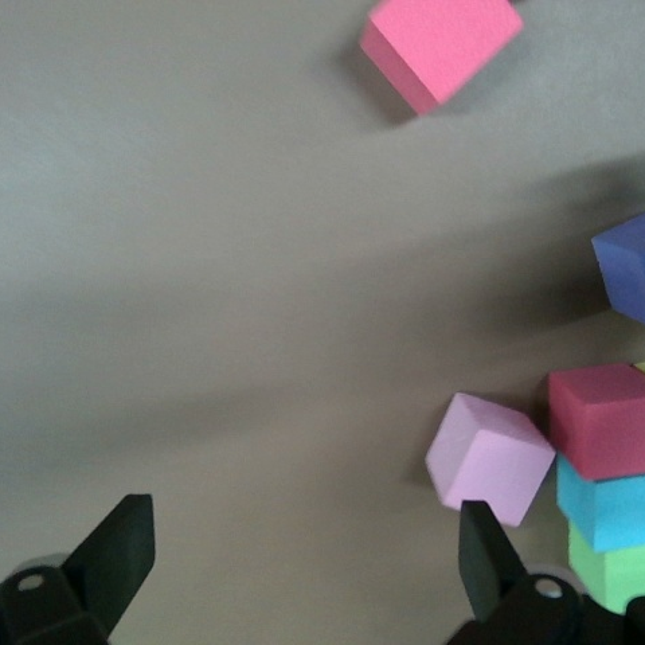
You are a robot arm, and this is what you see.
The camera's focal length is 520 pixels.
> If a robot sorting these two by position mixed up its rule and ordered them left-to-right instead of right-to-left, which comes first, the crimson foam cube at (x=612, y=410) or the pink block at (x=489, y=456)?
The pink block
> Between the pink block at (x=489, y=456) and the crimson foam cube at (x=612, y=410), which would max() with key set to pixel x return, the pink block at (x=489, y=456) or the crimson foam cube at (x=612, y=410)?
The crimson foam cube
